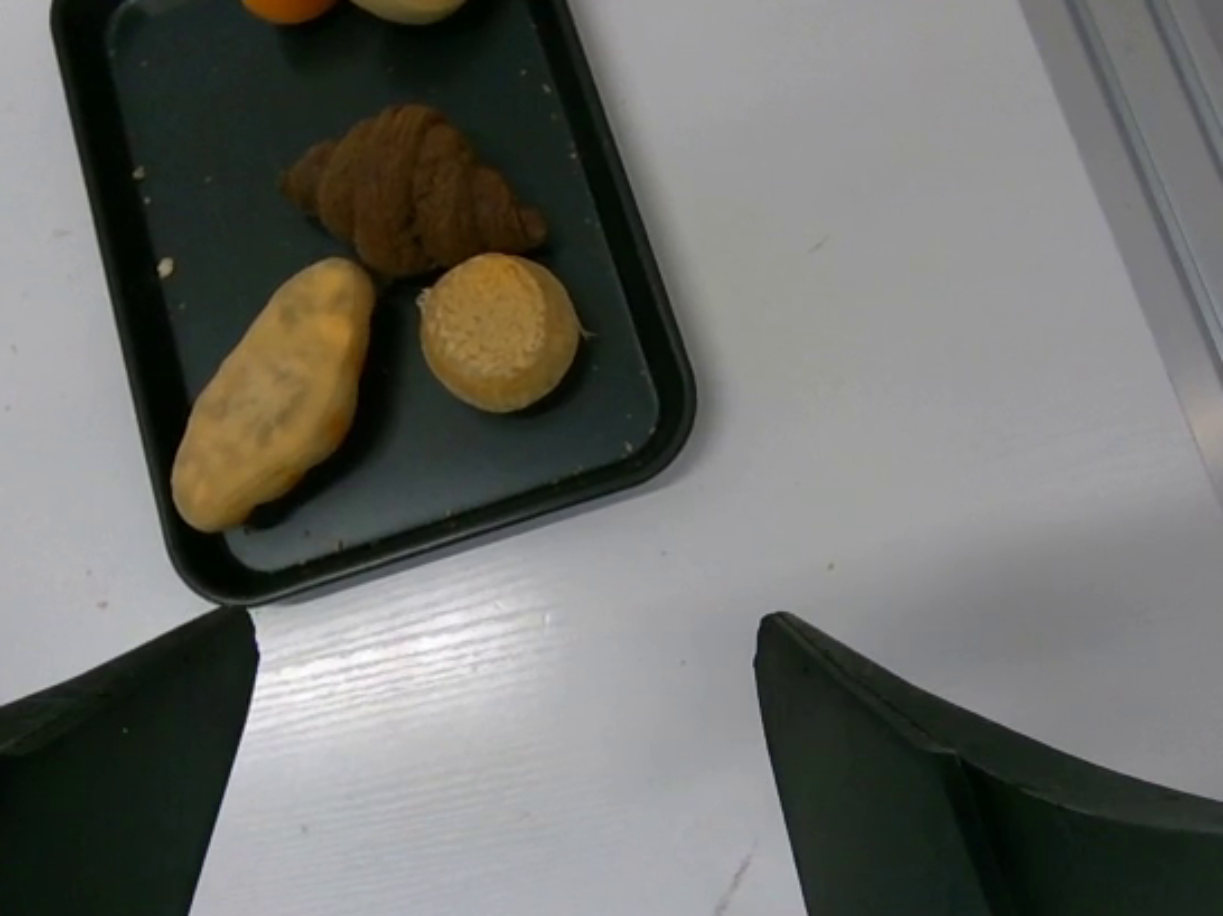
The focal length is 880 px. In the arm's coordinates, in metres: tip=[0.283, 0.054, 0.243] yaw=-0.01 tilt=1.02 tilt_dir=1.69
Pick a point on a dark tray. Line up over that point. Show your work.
Dark tray: at (193, 97)
Spot straight below the gripper: (633, 633)
Offset right in the image ≈ -0.215 m
Offset up in the image ≈ 0.264 m
Image right, in the arm's axes = (cos(yaw), sin(yaw)) = (cos(-0.01), sin(-0.01)) = (1.000, -0.010)
Image up, in the arm's axes = (-sin(yaw), cos(yaw)) = (0.010, 1.000)
Move = offset right × image right + offset up × image up = -0.215 × (1.000, -0.010) + 0.264 × (0.010, 1.000) = (-0.212, 0.266) m
Target = tip + move = (0.283, 0.054) + (-0.212, 0.266) = (0.071, 0.320) m
Length of the move = √((-0.212)² + 0.266²) = 0.340 m
Lined up before the move (within 0.02 m)? 0.340 ≥ 0.02, so no
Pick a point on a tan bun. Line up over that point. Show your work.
Tan bun: at (498, 321)
Spot straight below the gripper: (633, 633)
Offset right in the image ≈ -0.048 m
Offset up in the image ≈ 0.124 m
Image right, in the arm's axes = (cos(yaw), sin(yaw)) = (cos(-0.01), sin(-0.01)) = (1.000, -0.010)
Image up, in the arm's axes = (-sin(yaw), cos(yaw)) = (0.010, 1.000)
Move = offset right × image right + offset up × image up = -0.048 × (1.000, -0.010) + 0.124 × (0.010, 1.000) = (-0.047, 0.124) m
Target = tip + move = (0.283, 0.054) + (-0.047, 0.124) = (0.236, 0.178) m
Length of the move = √((-0.047)² + 0.124²) = 0.133 m
Lined up before the move (within 0.02 m)? 0.133 ≥ 0.02, so no
